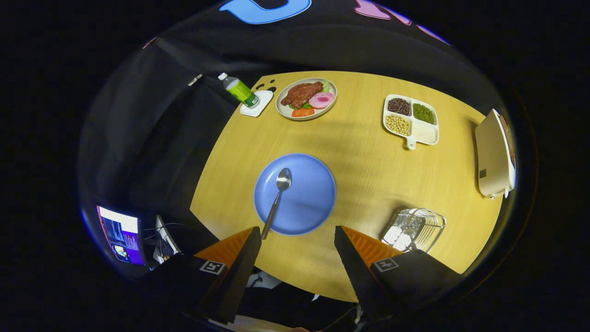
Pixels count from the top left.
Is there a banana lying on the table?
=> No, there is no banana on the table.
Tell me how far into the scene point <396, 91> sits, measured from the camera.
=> 0.339m.
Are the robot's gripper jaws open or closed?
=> Open
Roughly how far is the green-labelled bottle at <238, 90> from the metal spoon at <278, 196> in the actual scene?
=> I get 0.433m.
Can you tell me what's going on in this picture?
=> A gripper hovers over a wooden table set with a blue plate and spoon, a dish of food, a bottle, a divided tray of beans or grains, a wire rack and a white appliance.
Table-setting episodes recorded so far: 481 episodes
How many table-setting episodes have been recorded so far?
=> So far, 481 episodes have been recorded.
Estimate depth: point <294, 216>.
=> Close to 0.334m.
